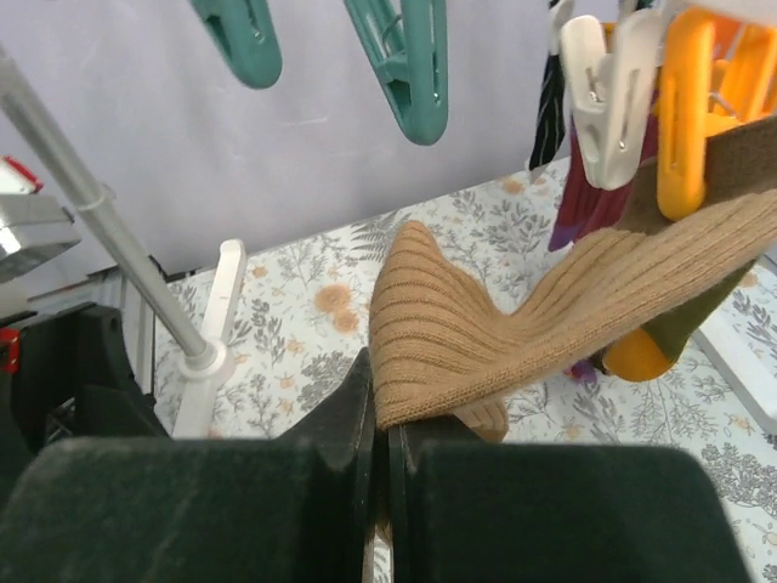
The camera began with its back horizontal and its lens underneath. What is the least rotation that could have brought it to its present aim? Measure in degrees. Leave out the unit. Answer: 40
